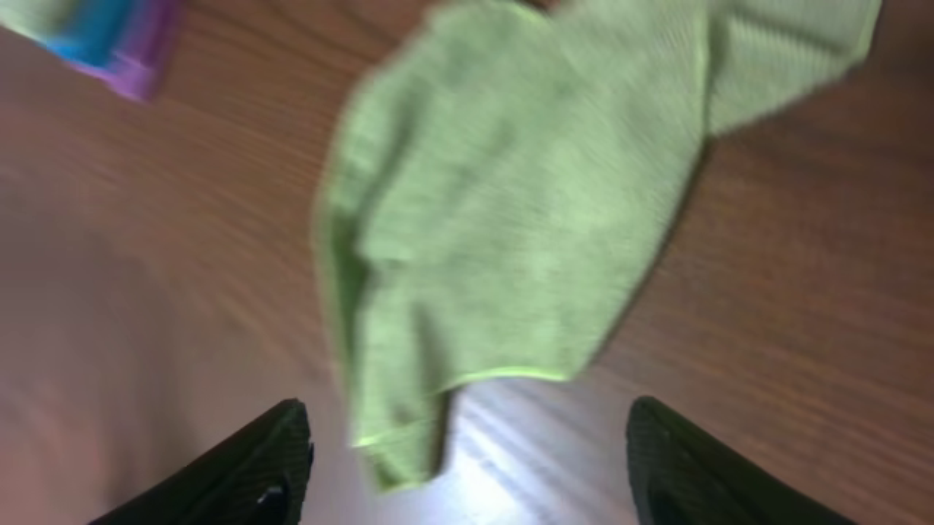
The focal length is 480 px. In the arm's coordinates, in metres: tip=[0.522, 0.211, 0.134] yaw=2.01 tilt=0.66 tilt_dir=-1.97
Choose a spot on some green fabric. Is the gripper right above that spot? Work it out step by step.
Green fabric: at (527, 130)
Where the gripper would land: (602, 349)
Gap right in the picture ~ -0.033 m
Gap up in the picture ~ 0.105 m
Picture right, in the arm's axes = (cos(yaw), sin(yaw)) = (cos(2.01), sin(2.01)) = (-0.425, 0.905)
Picture up, in the arm's axes = (-sin(yaw), cos(yaw)) = (-0.905, -0.425)
Move = gap right * picture right + gap up * picture up = -0.033 * (-0.425, 0.905) + 0.105 * (-0.905, -0.425) = (-0.081, -0.074) m
Goal = tip + move = (0.522, 0.211) + (-0.081, -0.074) = (0.441, 0.137) m
Distance to move = sqrt((-0.081)**2 + (-0.074)**2) = 0.110 m
Lined up (within 0.02 m)? 0.110 >= 0.02, so no
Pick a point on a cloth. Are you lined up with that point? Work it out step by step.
Cloth: at (31, 24)
Where the gripper would land: (602, 349)
Gap right in the picture ~ -0.366 m
Gap up in the picture ~ 0.208 m
Picture right, in the arm's axes = (cos(yaw), sin(yaw)) = (cos(2.01), sin(2.01)) = (-0.425, 0.905)
Picture up, in the arm's axes = (-sin(yaw), cos(yaw)) = (-0.905, -0.425)
Move = gap right * picture right + gap up * picture up = -0.366 * (-0.425, 0.905) + 0.208 * (-0.905, -0.425) = (-0.033, -0.420) m
Goal = tip + move = (0.522, 0.211) + (-0.033, -0.420) = (0.489, -0.209) m
Distance to move = sqrt((-0.033)**2 + (-0.420)**2) = 0.421 m
Lined up (within 0.02 m)? 0.421 >= 0.02, so no
